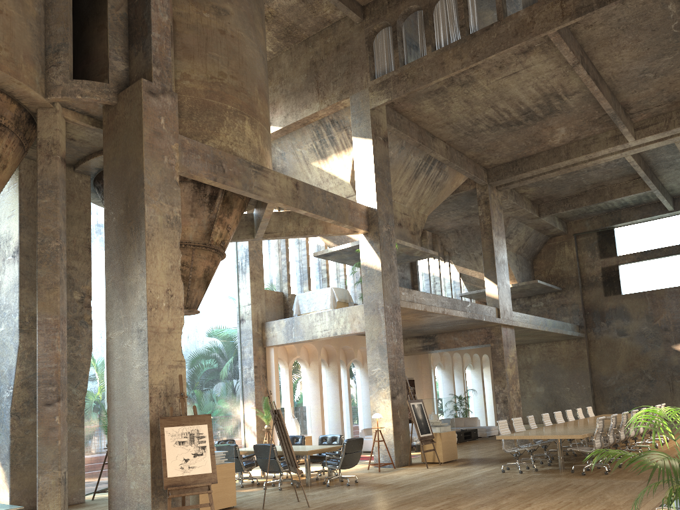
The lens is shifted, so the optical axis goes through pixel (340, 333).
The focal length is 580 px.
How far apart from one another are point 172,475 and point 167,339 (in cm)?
195

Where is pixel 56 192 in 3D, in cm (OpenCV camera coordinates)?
(-428, -214, 882)

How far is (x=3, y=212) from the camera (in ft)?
35.5

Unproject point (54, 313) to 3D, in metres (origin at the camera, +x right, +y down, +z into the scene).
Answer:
(-4.21, -0.31, 8.60)

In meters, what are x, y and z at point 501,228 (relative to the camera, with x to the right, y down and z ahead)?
(5.78, -3.78, 20.86)

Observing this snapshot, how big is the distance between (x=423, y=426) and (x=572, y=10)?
917 centimetres

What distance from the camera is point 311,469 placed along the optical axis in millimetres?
14369

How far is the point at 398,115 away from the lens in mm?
15980

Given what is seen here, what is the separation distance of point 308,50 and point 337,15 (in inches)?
48.5

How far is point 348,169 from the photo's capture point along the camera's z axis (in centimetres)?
1656

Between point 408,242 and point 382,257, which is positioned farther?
point 408,242

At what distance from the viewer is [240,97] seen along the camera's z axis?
11490 millimetres

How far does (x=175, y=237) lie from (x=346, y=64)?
886 centimetres

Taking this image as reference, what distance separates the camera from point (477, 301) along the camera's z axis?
95.7 ft

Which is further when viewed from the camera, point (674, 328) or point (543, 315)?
point (543, 315)

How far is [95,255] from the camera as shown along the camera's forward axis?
4741cm

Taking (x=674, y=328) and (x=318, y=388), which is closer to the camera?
(x=318, y=388)

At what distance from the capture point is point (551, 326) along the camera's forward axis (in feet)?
78.9

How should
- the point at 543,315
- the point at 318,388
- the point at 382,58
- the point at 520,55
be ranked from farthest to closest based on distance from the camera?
the point at 543,315
the point at 318,388
the point at 382,58
the point at 520,55

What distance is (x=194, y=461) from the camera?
306 inches

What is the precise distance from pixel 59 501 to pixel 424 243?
19743mm

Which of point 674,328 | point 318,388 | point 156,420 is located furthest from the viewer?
point 674,328

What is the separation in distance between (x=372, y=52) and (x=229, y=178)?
6477 millimetres
